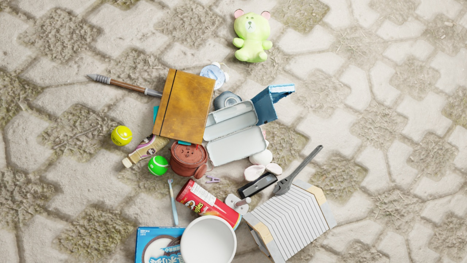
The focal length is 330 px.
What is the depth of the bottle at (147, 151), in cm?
110.4
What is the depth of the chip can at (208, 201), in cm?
111.6
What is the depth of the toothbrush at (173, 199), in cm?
112.5
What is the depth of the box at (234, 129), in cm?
114.9
